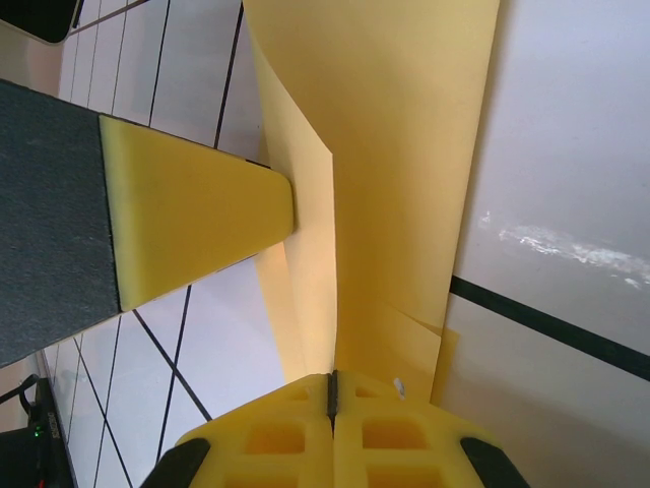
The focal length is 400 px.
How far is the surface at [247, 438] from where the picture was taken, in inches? about 3 in
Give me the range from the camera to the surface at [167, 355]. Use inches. about 9 in
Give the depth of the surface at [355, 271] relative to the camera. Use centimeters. about 11 cm
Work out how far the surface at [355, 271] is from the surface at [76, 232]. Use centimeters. about 7 cm
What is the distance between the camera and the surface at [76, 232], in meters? about 0.07 m
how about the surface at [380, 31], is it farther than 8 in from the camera nope
